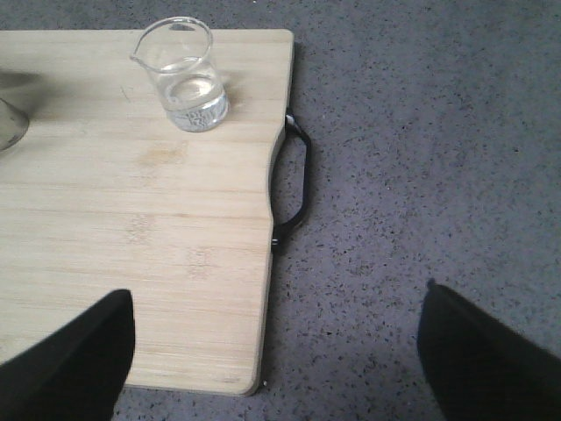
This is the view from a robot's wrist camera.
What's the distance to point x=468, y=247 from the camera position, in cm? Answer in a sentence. From the look of it, point x=468, y=247 is 27.1 cm from the camera.
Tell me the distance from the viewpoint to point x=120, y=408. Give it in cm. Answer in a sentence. Point x=120, y=408 sits 23.9 cm from the camera.
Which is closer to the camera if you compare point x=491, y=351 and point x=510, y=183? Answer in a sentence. Comparing point x=491, y=351 with point x=510, y=183, the nearer to the camera is point x=491, y=351.
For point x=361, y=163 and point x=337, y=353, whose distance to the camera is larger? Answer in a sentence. Between point x=361, y=163 and point x=337, y=353, the one lying at greater depth is point x=361, y=163.
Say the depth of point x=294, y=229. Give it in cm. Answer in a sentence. From the viewpoint of this photo, point x=294, y=229 is 28.6 cm away.
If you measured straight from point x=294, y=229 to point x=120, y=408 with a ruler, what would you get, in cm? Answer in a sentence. Point x=294, y=229 and point x=120, y=408 sit about 14.4 cm from each other.
